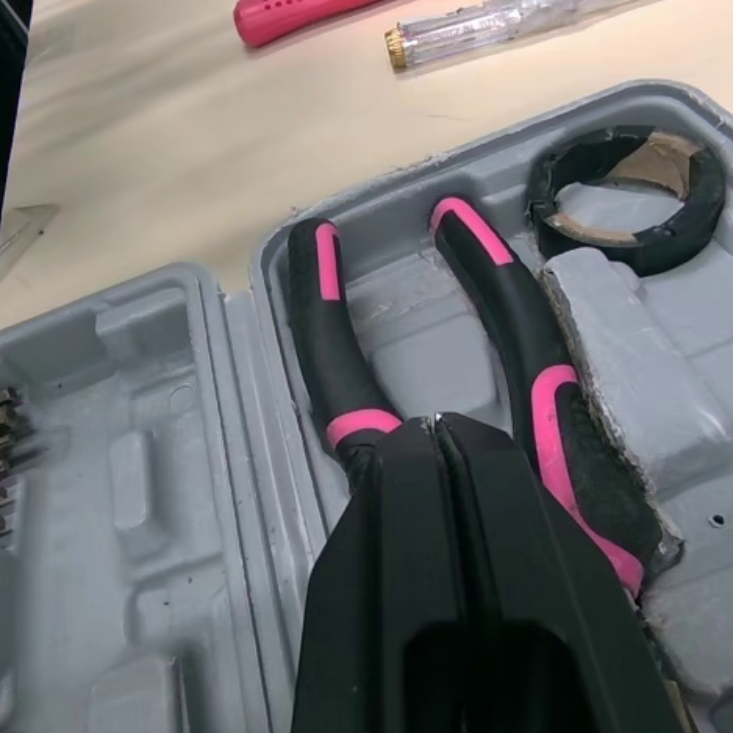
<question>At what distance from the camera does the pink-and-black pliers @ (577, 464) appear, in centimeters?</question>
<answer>It's roughly 10.9 cm from the lens.</answer>
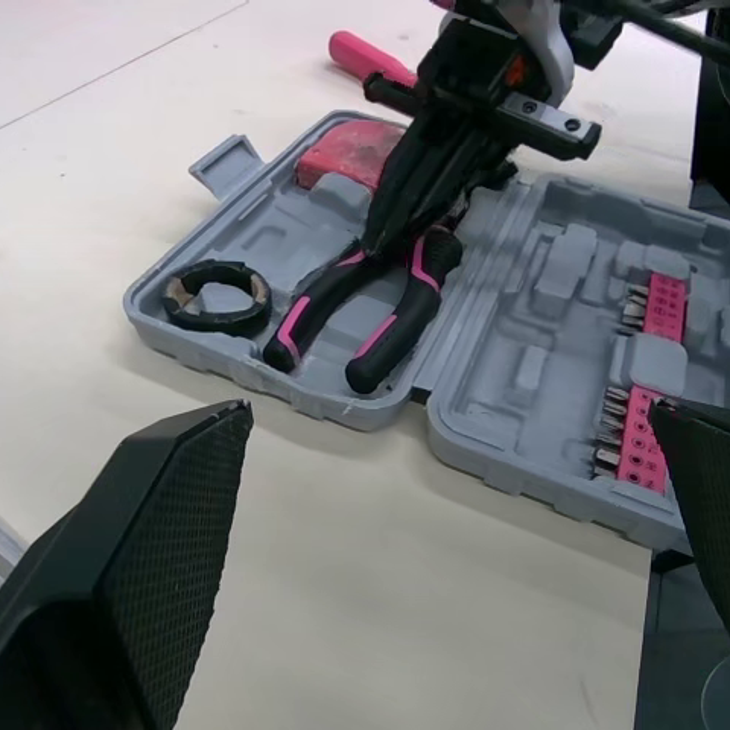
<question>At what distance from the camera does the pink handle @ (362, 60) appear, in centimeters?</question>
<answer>It's roughly 43.4 cm from the lens.</answer>
